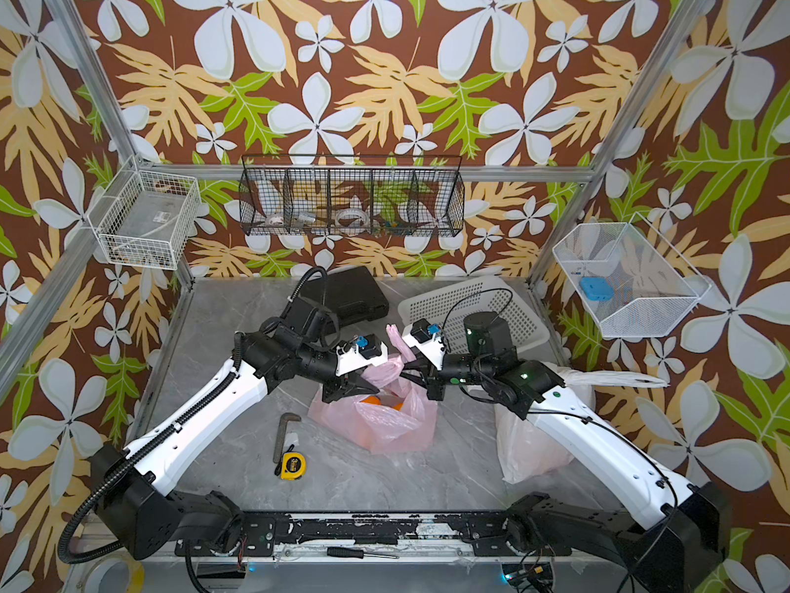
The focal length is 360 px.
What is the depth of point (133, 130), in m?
0.881
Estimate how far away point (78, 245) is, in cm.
71.6
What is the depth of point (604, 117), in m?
0.862
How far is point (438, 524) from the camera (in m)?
0.782
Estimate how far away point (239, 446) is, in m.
0.879
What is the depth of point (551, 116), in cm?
85.7
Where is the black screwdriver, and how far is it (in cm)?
(337, 552), 72.8 cm
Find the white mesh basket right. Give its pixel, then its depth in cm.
(633, 282), 83.3 cm
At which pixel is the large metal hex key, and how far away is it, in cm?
(285, 418), 91.9 cm
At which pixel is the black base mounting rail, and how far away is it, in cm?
(401, 533), 76.8 cm
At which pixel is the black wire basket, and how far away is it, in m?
(288, 194), 0.981 m
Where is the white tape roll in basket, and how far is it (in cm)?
(347, 216), 100.1 cm
